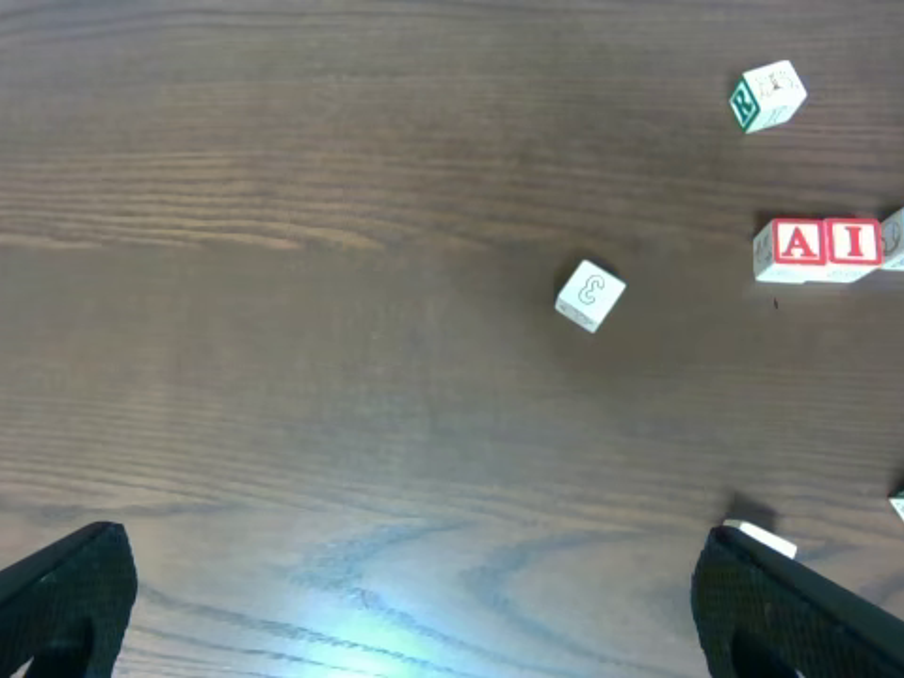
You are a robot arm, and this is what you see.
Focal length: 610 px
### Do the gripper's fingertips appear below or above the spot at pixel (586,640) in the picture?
above

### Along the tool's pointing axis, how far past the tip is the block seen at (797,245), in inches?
11in

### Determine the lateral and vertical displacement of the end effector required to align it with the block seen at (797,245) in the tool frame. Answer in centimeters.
23cm right, 4cm down

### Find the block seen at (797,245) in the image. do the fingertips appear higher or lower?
lower

